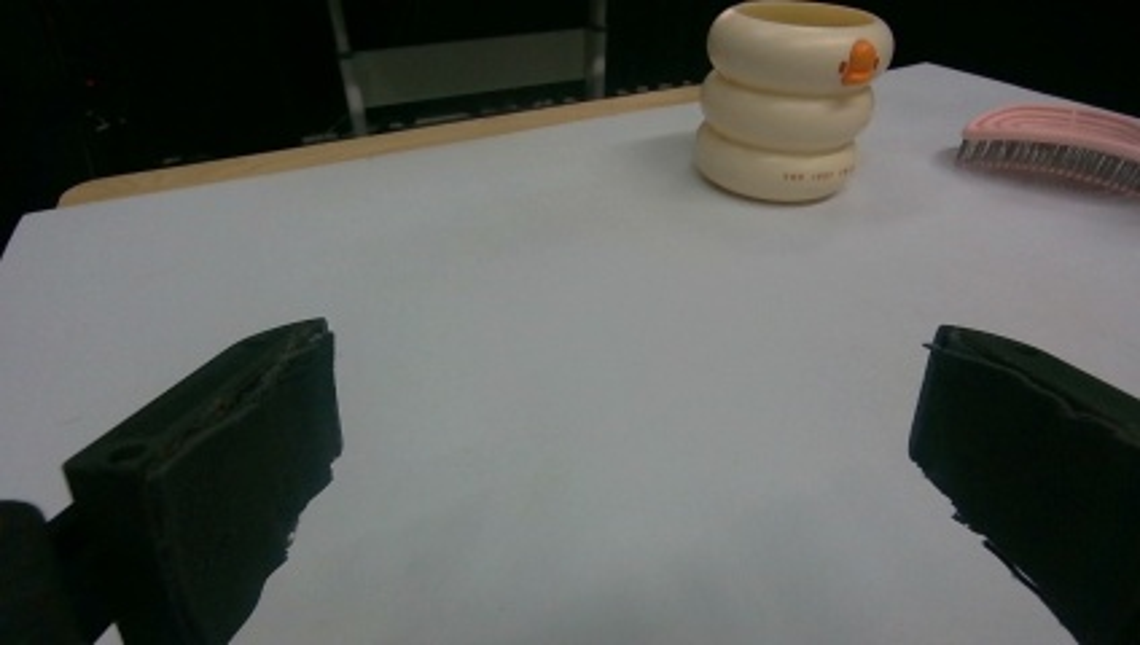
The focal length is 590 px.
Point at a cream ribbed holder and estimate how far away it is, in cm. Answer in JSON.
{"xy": [797, 52], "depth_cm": 30.5}
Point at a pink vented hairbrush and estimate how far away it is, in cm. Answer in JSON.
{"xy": [1063, 141], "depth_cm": 36.7}
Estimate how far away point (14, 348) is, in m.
0.246
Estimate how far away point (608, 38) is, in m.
1.855
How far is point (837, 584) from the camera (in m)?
0.169
